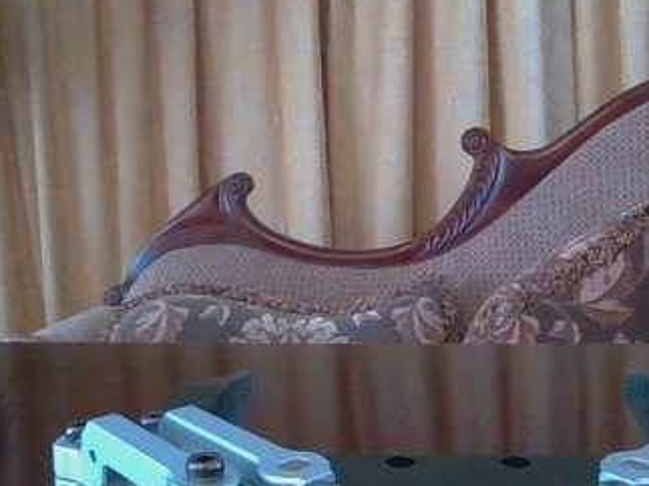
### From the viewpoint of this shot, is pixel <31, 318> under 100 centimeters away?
no

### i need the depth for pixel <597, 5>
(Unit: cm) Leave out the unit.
209

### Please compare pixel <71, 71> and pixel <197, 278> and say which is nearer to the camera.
pixel <197, 278>

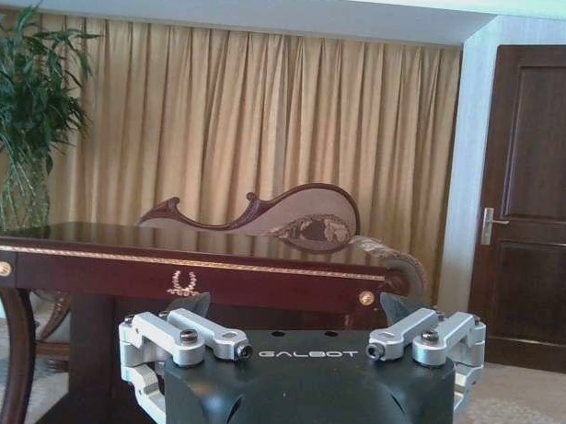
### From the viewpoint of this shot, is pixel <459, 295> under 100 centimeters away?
no

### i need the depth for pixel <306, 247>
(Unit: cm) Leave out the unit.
128

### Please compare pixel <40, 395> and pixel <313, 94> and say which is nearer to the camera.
pixel <40, 395>

